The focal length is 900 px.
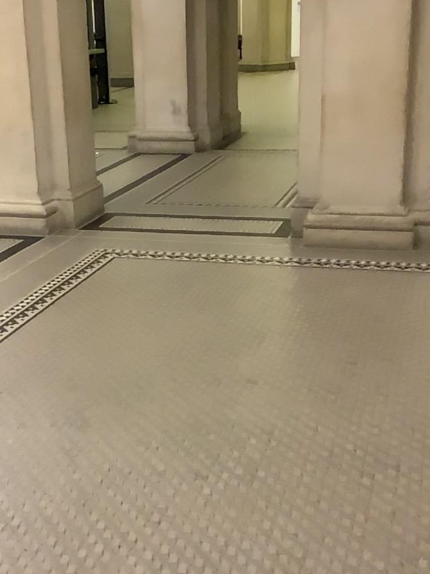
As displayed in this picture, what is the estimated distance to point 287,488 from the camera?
9.88ft

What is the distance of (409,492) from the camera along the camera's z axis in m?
2.98

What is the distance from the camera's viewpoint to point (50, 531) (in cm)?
277

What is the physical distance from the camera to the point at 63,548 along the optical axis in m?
2.69

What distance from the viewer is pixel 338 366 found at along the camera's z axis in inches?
159

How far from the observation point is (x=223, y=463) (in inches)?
125

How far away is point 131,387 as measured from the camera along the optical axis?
3.84 meters
